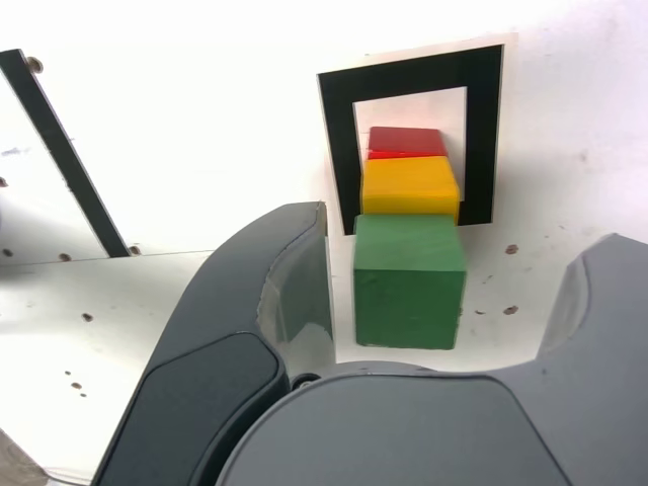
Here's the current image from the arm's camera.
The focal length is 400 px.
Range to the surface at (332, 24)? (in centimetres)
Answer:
20.6 centimeters
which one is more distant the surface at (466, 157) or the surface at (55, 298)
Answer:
the surface at (55, 298)
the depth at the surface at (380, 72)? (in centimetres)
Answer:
21.6 centimeters
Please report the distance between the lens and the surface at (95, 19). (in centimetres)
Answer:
21.7 centimeters
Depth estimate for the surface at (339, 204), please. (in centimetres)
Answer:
26.3 centimeters
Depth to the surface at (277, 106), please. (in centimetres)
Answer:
23.2 centimeters
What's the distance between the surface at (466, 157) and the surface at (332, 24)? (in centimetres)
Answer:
10.7 centimeters
